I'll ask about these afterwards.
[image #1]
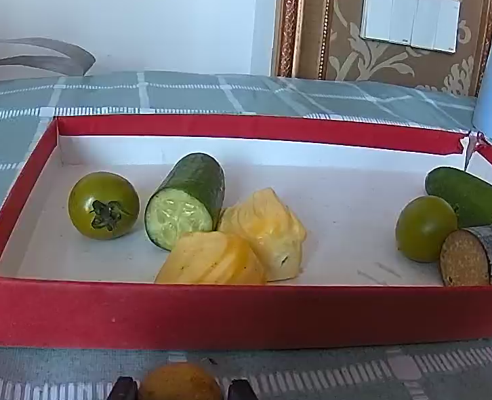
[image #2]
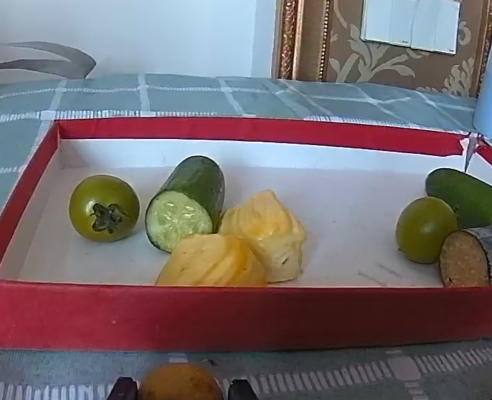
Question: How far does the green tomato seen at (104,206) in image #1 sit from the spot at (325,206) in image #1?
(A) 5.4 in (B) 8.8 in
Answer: A

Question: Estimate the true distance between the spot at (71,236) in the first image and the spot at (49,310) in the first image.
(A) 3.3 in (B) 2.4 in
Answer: A

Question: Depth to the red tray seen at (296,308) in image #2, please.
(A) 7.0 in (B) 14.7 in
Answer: A

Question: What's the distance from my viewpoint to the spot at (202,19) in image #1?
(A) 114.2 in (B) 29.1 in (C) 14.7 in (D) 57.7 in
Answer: B

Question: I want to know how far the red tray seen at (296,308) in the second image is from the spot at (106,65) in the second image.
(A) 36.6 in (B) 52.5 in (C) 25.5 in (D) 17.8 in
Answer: C

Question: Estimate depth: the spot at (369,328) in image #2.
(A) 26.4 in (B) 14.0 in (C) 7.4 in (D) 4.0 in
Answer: C

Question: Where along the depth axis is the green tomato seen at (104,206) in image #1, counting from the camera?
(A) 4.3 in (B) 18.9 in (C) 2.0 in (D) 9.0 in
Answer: D

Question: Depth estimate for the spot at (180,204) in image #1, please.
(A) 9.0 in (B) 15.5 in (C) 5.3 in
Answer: A

